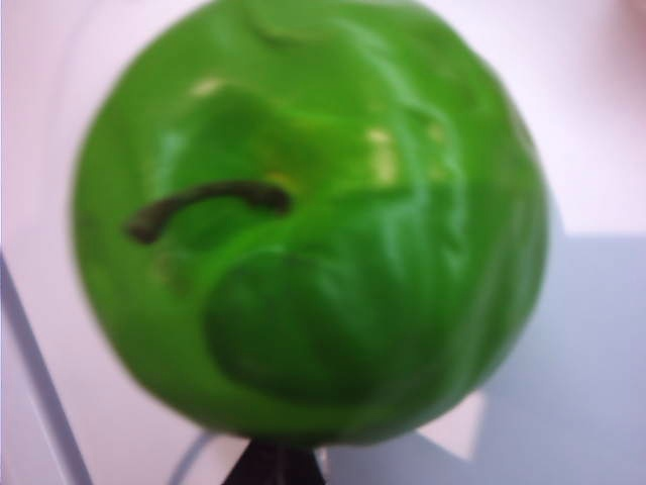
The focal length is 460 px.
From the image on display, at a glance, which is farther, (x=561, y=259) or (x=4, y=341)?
(x=4, y=341)

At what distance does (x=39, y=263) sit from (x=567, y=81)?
0.177 m

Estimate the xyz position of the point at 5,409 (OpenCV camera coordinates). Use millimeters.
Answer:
(-123, 64, 174)

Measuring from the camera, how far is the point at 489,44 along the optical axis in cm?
11.9

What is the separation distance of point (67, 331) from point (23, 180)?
0.201 feet

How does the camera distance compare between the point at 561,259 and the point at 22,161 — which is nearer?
the point at 561,259

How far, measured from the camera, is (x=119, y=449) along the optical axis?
146mm

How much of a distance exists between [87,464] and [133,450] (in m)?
0.020

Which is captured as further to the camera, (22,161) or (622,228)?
(22,161)

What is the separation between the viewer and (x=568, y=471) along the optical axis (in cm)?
10.4

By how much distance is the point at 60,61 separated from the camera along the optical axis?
0.173 m

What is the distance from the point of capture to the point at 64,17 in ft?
0.572

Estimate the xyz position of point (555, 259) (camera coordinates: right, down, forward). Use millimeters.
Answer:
(54, 4, 109)

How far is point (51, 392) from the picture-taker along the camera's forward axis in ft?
0.525

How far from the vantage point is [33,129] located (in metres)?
0.174

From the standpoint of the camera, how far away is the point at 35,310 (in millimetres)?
165
